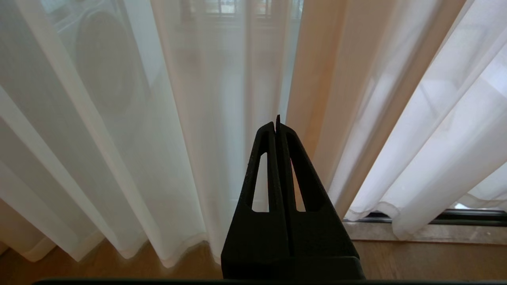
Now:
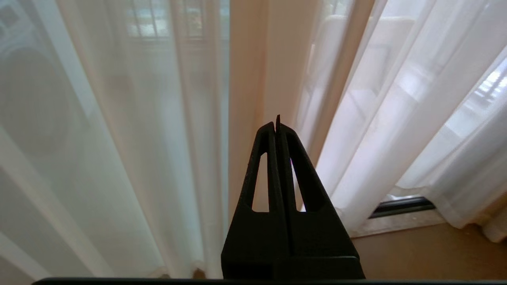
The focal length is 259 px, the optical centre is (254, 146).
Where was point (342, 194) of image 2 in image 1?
[399, 192]
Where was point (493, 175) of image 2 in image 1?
out of view
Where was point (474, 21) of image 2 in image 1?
out of view
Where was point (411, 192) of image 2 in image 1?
[489, 204]
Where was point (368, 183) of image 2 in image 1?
[437, 182]
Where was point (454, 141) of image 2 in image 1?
out of view
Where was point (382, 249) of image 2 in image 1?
[442, 261]
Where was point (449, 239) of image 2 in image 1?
out of view
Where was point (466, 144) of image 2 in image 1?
out of view
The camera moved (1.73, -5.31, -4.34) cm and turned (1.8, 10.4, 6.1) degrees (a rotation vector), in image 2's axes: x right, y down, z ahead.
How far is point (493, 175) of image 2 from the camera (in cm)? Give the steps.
In image 1: out of view, so can't triangulate
Depth ≈ 109.5 cm
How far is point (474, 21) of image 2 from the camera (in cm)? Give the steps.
In image 1: out of view, so can't triangulate
Depth ≈ 56.2 cm
